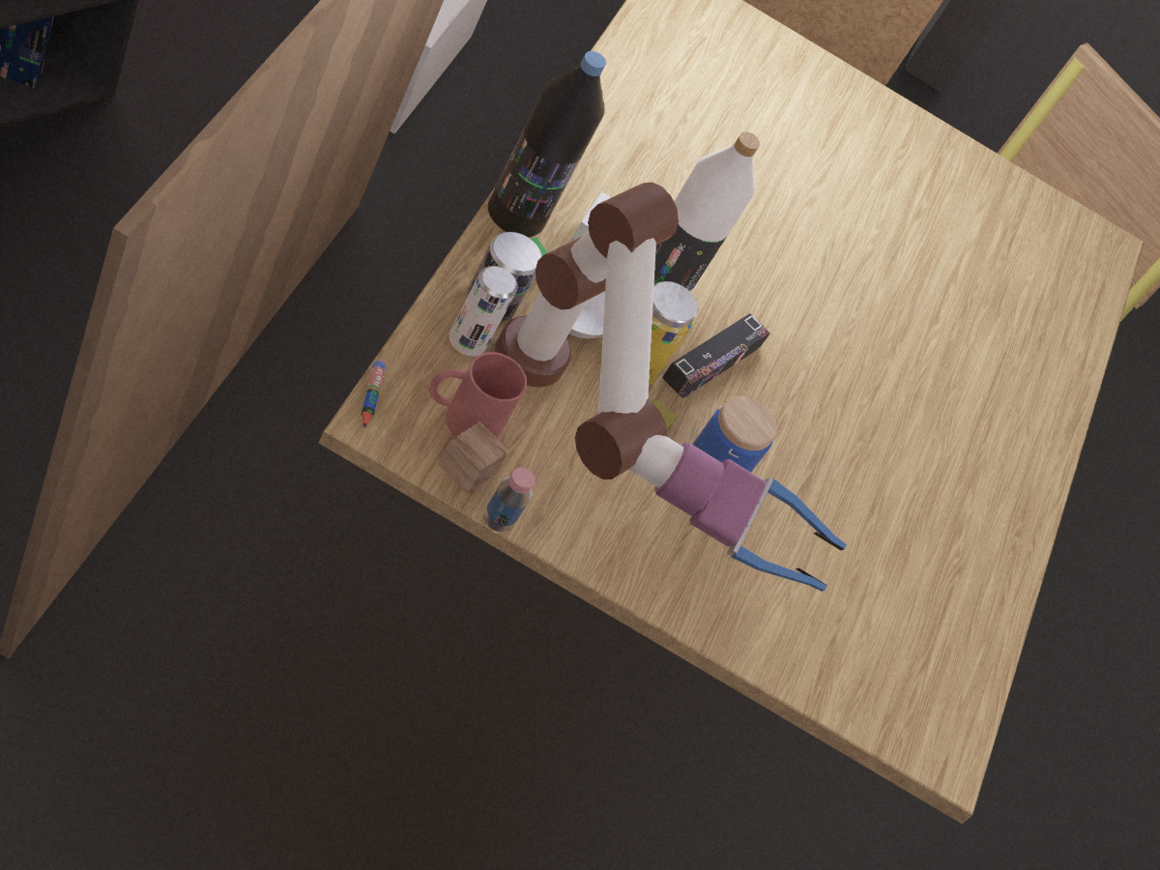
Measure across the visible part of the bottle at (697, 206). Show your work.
True size ≈ 8.5 cm
Endpoints: (679, 194), (732, 228)
Size in pixels = √((732 − 679)² + (228 − 194)²) = 63 px
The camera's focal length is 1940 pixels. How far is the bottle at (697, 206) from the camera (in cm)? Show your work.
Depth = focal length × true size / size in pixels = 1940 × 8.5 / 63 = 261.7 cm
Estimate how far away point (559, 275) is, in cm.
244.2
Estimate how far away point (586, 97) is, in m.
2.56
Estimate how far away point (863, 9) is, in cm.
394.5
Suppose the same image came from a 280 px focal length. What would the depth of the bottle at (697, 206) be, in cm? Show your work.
Depth = focal length × true size / size in pixels = 280 × 8.5 / 63 = 37.8 cm
